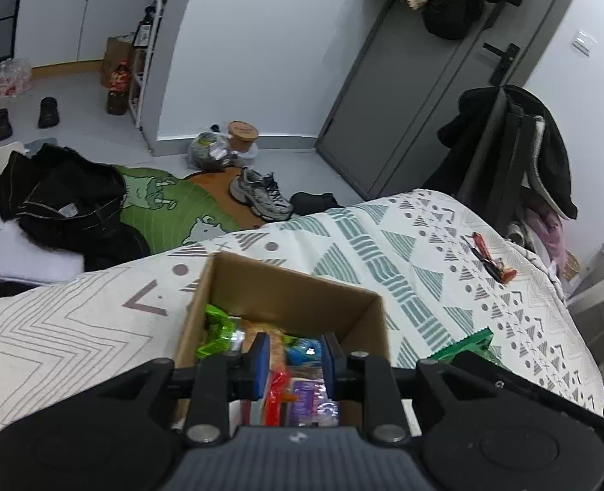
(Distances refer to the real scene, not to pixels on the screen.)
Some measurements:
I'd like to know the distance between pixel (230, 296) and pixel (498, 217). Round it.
roughly 73 cm
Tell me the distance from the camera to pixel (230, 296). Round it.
Pixel (230, 296) sits about 29 cm away.
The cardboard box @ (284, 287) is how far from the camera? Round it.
27 cm, roughly.
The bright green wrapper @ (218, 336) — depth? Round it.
26 cm, roughly.
